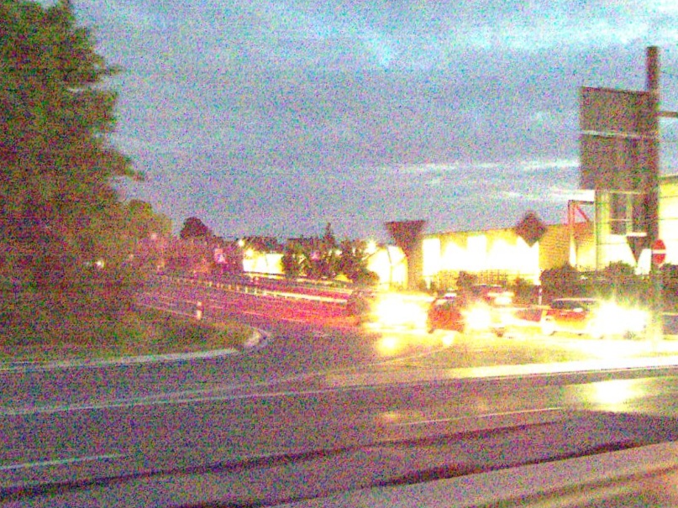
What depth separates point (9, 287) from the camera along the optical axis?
21.7m

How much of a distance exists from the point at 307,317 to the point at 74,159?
22735 mm

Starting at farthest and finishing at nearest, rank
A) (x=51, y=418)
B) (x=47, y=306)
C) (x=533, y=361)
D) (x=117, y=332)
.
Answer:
(x=117, y=332) > (x=47, y=306) > (x=533, y=361) > (x=51, y=418)

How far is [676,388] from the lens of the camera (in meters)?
13.2

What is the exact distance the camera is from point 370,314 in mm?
38162

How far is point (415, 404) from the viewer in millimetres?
11124

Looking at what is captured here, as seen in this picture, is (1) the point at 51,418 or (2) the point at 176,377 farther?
(2) the point at 176,377

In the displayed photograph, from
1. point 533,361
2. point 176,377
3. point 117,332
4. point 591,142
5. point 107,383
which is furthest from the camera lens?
point 117,332

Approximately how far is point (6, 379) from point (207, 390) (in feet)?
15.7

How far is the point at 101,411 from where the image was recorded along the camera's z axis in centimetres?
1039

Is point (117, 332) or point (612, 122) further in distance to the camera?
point (117, 332)

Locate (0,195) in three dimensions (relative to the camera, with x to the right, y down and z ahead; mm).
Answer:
(-8831, -1470, 21004)

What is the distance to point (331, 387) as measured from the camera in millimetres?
13393

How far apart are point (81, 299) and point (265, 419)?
1682 centimetres

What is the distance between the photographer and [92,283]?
24.7m

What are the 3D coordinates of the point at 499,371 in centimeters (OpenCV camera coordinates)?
(300, 215, 1581)

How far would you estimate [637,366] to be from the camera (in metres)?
17.8

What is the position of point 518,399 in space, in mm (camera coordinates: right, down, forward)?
(2492, 1960, 11726)

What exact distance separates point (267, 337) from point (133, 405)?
20.9 metres

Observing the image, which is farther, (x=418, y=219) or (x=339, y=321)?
(x=339, y=321)

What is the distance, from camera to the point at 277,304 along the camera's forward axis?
56.0 m

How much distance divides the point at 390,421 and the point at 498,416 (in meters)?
1.36

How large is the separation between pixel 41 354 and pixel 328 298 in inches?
1617
